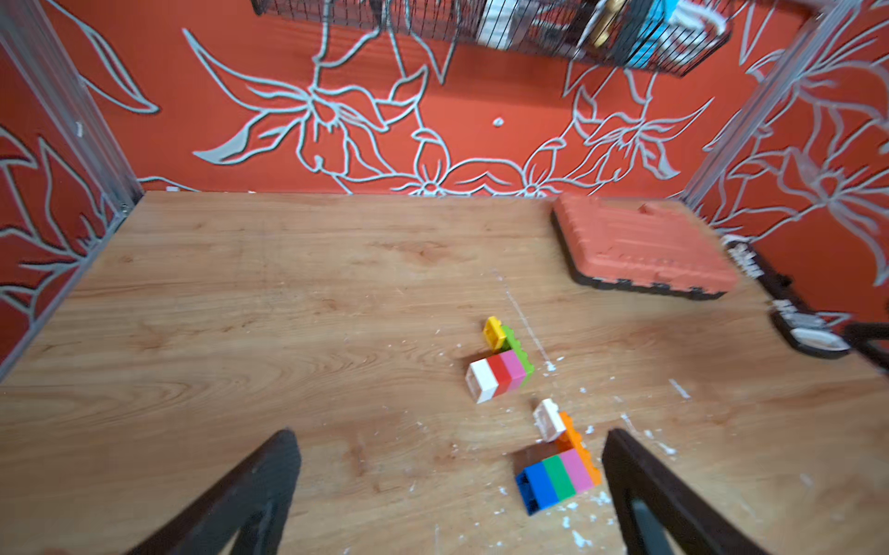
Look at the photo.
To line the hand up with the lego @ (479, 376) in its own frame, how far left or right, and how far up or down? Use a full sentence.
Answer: The alignment correction needed for the lego @ (479, 376) in the gripper's frame is 3.3 centimeters right and 16.2 centimeters down.
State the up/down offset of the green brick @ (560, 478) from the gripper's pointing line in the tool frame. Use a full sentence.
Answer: In the end effector's frame, the green brick @ (560, 478)'s up/down displacement from the approach line is 20.1 centimeters down.
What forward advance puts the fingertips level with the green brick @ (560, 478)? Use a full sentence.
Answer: Moving straight along its axis, the tool tip reaches the level of the green brick @ (560, 478) after 11.0 centimeters.
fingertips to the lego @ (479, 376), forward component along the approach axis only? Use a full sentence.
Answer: Projected onto the approach axis, the distance from the fingertips to the lego @ (479, 376) comes to 18.9 centimeters.
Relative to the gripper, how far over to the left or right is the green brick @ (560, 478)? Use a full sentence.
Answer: For the fingers to line up with the green brick @ (560, 478), the hand should shift 10.1 centimeters right.
